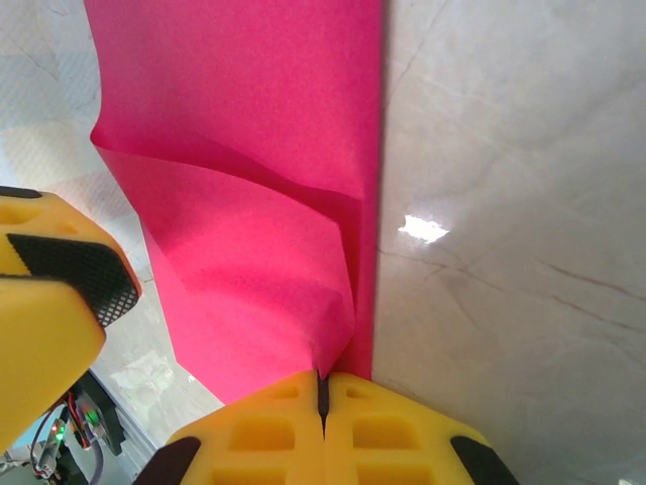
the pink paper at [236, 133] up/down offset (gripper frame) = up: 5.7 centimeters
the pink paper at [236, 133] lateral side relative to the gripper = left
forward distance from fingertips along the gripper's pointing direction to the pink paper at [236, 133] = 1.4 centimeters
